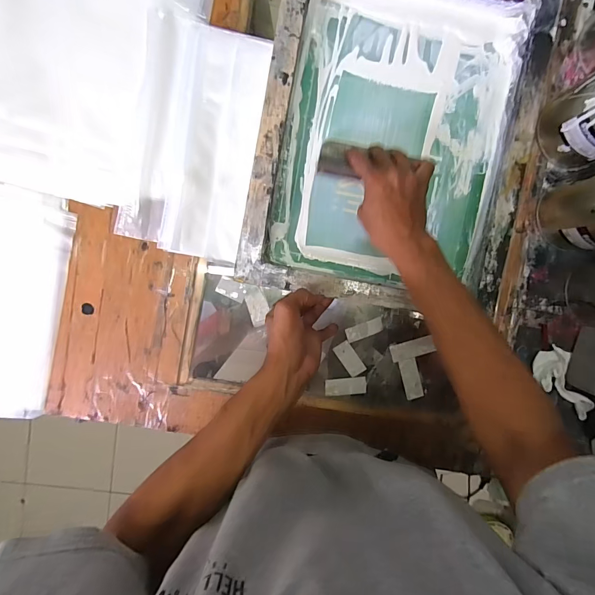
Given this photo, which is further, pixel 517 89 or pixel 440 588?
pixel 517 89

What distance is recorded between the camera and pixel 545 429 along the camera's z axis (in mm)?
297

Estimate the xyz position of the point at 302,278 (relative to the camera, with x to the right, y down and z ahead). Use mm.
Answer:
(10, -26, 490)

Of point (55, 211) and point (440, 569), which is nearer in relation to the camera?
point (440, 569)

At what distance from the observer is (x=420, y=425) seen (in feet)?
1.80

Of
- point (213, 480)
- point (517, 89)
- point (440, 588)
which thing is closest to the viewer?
point (440, 588)

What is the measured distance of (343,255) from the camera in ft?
1.71

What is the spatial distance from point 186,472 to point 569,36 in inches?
30.12

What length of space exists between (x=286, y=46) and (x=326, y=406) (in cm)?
50.2

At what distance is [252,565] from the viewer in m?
0.26

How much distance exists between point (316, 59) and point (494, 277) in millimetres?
393

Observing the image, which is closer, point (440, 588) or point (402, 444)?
point (440, 588)

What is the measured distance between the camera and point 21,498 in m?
1.56

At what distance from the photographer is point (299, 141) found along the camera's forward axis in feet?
1.68

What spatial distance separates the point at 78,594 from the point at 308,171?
488 mm

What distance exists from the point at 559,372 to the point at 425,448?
0.23 meters

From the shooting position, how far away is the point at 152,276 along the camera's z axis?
1.777 feet

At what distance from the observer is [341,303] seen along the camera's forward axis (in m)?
0.52

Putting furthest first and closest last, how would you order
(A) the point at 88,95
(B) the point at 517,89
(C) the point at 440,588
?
(A) the point at 88,95, (B) the point at 517,89, (C) the point at 440,588

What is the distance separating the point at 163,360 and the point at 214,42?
17.62 inches

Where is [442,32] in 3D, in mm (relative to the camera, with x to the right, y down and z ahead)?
(207, -374, 488)

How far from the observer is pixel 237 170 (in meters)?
0.53

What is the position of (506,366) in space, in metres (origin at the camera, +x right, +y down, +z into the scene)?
(0.198, 0.065, 0.322)
